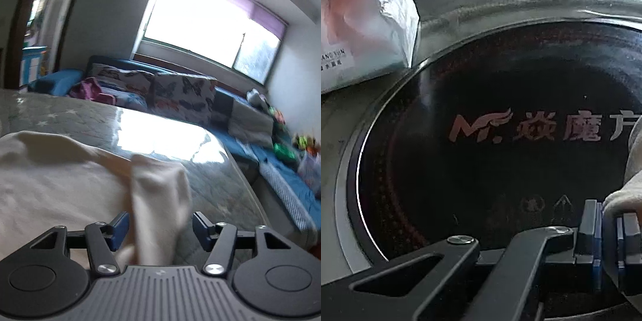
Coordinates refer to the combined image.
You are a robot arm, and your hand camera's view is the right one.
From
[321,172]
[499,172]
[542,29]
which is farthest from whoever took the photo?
[542,29]

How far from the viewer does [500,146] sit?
0.239 meters

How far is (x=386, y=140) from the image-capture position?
264mm

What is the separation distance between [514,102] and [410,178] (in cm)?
7.7

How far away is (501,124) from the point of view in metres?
0.250

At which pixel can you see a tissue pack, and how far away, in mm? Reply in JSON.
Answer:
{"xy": [332, 42], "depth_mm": 273}

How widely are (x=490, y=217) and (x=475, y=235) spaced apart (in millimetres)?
11

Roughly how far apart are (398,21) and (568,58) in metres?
0.118

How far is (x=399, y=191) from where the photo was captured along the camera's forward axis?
233 millimetres

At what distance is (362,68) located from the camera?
28.5 centimetres

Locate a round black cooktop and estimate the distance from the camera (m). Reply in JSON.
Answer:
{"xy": [499, 136], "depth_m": 0.243}

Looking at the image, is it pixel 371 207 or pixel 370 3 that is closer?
pixel 371 207

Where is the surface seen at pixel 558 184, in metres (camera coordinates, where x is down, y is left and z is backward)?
(0.012, -0.037, -0.212)

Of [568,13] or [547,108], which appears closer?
[547,108]

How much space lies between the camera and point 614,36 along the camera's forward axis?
0.285 meters

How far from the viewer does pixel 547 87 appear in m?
0.263

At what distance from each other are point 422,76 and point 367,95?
4.1cm

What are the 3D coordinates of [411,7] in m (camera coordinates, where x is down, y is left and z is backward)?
(-0.112, 0.058, -0.320)

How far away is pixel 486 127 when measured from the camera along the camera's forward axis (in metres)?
0.251
